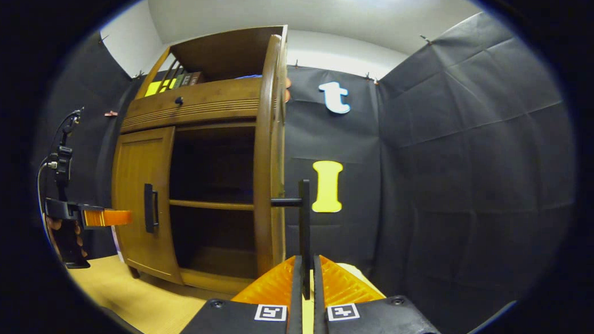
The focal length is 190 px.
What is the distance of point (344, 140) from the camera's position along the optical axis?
1039mm

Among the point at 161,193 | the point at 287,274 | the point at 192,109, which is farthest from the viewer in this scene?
the point at 192,109

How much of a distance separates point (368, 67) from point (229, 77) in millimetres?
1222

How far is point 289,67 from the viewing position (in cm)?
110.7

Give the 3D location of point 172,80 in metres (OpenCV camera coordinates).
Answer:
(-0.629, -0.496, 0.659)

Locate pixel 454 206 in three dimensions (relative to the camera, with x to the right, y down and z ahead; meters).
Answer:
(0.610, 0.171, 0.496)

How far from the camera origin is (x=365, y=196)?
99.4cm

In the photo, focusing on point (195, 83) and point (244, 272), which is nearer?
point (244, 272)

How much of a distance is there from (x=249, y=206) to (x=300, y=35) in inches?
76.62

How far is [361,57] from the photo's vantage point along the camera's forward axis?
1.39 metres

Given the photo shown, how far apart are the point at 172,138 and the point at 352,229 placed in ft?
3.25

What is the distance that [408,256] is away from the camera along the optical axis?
2.248ft

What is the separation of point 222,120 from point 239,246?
22.77 inches

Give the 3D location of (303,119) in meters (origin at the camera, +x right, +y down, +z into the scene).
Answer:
(0.037, -0.316, 1.027)

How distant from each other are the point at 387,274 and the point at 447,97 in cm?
108.8

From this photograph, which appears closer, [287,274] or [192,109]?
[287,274]

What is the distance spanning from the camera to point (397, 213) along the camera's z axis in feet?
2.76

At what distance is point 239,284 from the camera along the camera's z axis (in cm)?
41.4

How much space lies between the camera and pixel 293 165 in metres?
0.97

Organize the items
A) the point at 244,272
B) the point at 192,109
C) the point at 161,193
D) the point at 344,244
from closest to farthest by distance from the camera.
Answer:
1. the point at 161,193
2. the point at 192,109
3. the point at 244,272
4. the point at 344,244

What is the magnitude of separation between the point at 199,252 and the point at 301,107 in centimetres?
101.1

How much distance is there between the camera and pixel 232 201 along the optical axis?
2.331 feet

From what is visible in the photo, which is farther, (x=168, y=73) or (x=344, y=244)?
(x=344, y=244)
